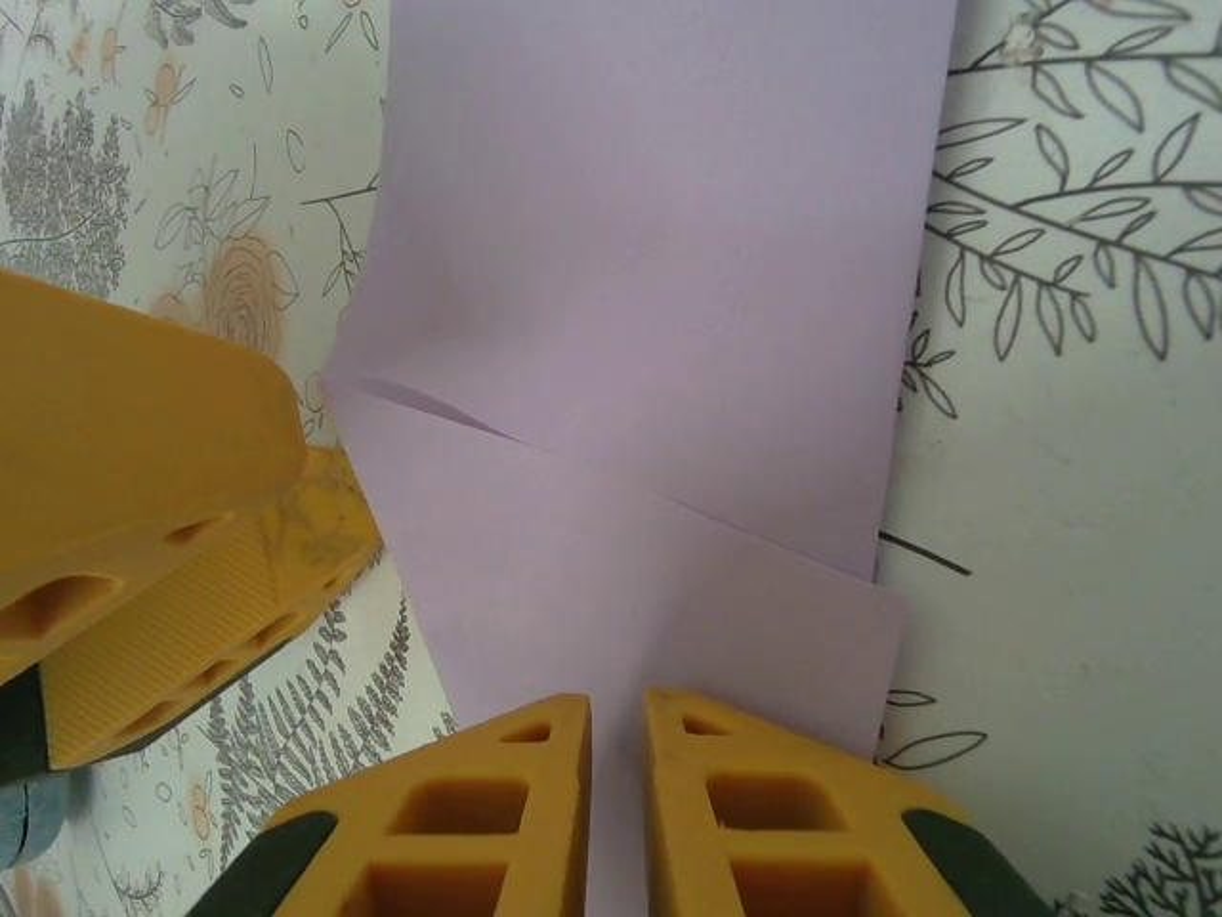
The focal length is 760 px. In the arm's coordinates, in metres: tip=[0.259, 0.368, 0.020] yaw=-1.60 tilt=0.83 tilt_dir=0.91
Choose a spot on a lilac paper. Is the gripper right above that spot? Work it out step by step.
Lilac paper: pixel (642, 256)
Where the gripper would land: (640, 721)
Error right in the picture ≈ 0.001 m
Error up in the picture ≈ 0.060 m
Picture right, in the arm's axes = (cos(yaw), sin(yaw)) = (cos(-1.60), sin(-1.60)) = (-0.029, -1.000)
Picture up, in the arm's axes = (-sin(yaw), cos(yaw)) = (1.000, -0.029)
Move = error right × picture right + error up × picture up = 0.001 × (-0.029, -1.000) + 0.060 × (1.000, -0.029) = (0.060, -0.003) m
New position = tip + move = (0.259, 0.368) + (0.060, -0.003) = (0.319, 0.365) m
Length of the move = √(0.060² + (-0.003)²) = 0.060 m
Lined up (within 0.02 m)? 0.060 ≥ 0.02, so no
